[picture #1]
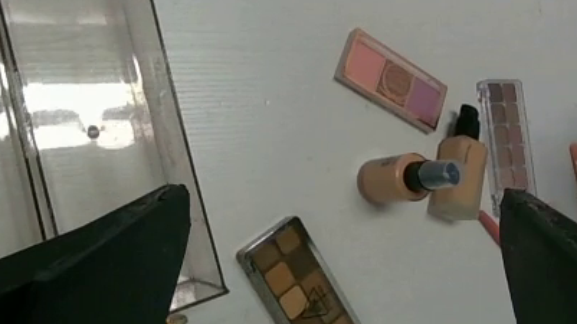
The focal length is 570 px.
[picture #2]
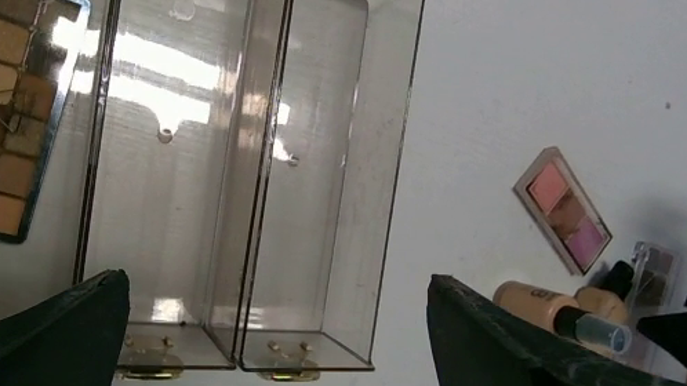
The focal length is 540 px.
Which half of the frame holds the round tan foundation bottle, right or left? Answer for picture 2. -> right
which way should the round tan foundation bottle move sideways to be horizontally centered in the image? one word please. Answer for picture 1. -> left
